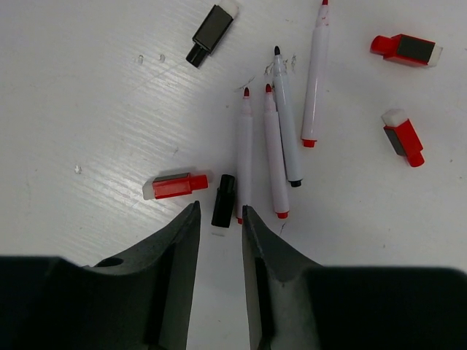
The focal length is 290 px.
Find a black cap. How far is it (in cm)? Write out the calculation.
Location: (226, 191)
Opposite edges: (220, 226), (230, 175)
Span in the image = √((230 − 220)² + (226 − 175)²) = 52 px
Physical span ≈ 3.4 cm
Distance = focal length × physical span / span in the image = 290 × 3.4 / 52 = 19.0 cm
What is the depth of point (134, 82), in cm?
17.3
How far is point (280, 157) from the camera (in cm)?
18.5
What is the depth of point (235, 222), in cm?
20.0
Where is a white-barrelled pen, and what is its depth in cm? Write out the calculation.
Location: (271, 116)
Opposite edges: (267, 84), (282, 218)
Span in the image = √((282 − 267)² + (218 − 84)²) = 135 px
Physical span ≈ 8.7 cm
Distance = focal length × physical span / span in the image = 290 × 8.7 / 135 = 18.7 cm
